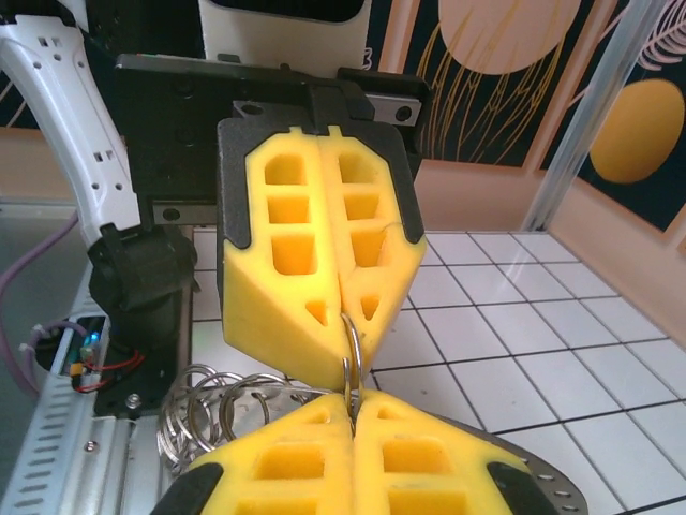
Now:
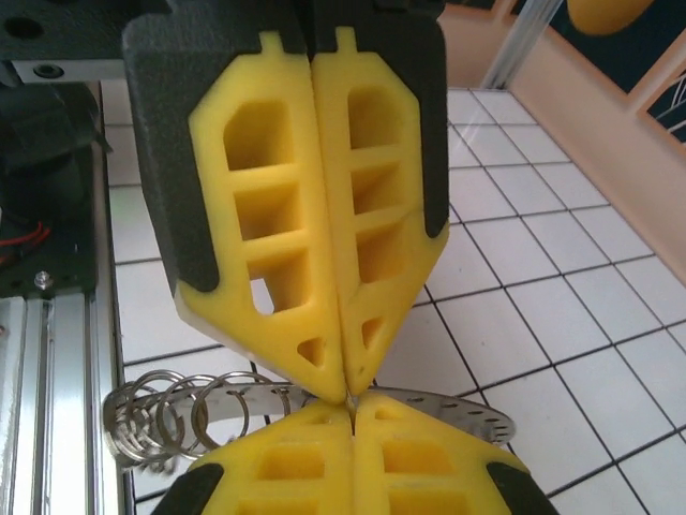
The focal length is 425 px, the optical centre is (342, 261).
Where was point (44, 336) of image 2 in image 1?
[126, 454]
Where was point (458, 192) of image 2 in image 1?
[506, 326]
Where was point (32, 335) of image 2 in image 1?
[117, 452]
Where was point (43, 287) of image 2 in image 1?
[133, 407]
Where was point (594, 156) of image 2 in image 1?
[643, 289]
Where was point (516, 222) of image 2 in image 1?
[568, 355]
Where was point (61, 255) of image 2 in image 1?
[149, 380]
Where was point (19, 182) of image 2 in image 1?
[129, 317]
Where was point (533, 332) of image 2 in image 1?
[600, 472]
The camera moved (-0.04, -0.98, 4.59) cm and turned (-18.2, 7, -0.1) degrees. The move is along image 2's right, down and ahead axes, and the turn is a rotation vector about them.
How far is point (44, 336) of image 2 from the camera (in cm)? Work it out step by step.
In image 1: (126, 454)
Lens distortion: small
Corrected for the turn = (126, 454) rotated by (18.2, -7, 0.1) degrees = (79, 314)
Shift in x = 79 - 44 = 35 px
Pixels from centre = 79 - 342 = -263 px
Depth = (focal length · move right - pixels from centre · move ahead) / shift = (425 · (-0.04) - (-263) · 4.59) / 35 = (-17 - (-1207.17)) / 35 = 1190.17 / 35 = 34.0 cm
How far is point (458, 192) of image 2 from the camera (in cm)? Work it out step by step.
In image 1: (506, 326)
Lens distortion: small
Corrected for the turn = (506, 326) rotated by (18.2, -7, 0.1) degrees = (449, 190)
Shift in x = 449 - 458 = -9 px, too small to triangulate
Depth ≈ 58.0 cm
